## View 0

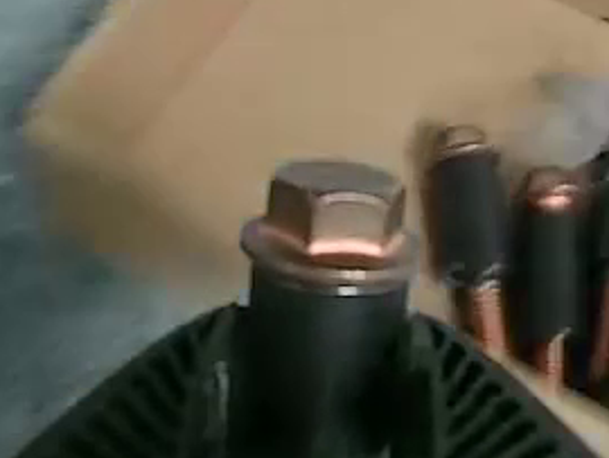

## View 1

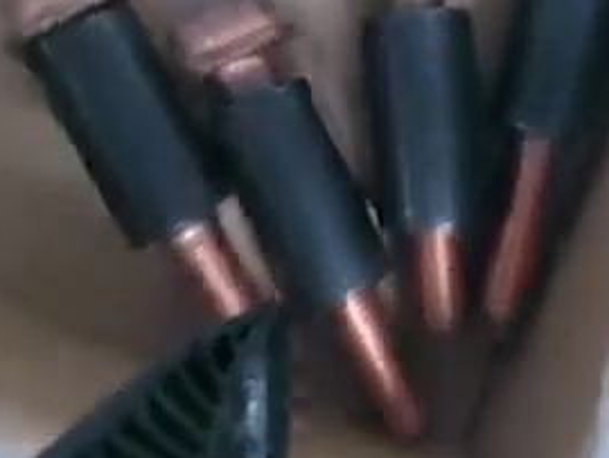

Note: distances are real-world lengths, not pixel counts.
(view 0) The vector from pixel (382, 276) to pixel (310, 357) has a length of one centimetre.
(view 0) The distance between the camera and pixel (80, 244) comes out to twenty-eight centimetres.
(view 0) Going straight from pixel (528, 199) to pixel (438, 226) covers three centimetres.
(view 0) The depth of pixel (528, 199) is twenty-eight centimetres.
